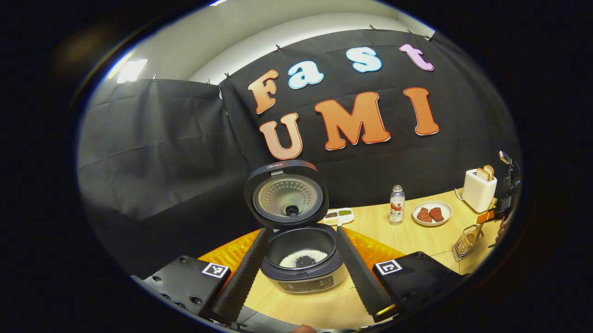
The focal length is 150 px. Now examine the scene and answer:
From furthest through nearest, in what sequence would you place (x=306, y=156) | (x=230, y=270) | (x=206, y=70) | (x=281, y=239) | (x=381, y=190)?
(x=206, y=70)
(x=306, y=156)
(x=381, y=190)
(x=281, y=239)
(x=230, y=270)

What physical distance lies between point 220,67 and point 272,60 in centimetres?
71.2

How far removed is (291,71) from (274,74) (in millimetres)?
130

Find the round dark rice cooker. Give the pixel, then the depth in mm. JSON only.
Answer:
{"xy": [303, 259], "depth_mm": 390}

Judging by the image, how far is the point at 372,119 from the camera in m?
0.630

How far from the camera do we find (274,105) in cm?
89.7

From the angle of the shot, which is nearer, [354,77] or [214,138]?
[354,77]

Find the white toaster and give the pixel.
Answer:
(479, 189)

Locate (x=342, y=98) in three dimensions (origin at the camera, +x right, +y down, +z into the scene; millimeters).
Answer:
(239, -417, 676)

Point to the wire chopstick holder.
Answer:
(468, 240)

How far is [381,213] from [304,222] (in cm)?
43.9

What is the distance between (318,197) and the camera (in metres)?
0.410

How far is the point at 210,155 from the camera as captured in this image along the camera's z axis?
0.870 m

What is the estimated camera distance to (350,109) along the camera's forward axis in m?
0.672

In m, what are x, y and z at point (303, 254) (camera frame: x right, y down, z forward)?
(0.023, 0.324, 0.417)

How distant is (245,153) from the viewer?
115.5 cm

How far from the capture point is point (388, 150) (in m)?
0.642

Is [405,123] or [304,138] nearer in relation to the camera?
[405,123]

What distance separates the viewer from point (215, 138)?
0.948 metres

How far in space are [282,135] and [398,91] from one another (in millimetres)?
764
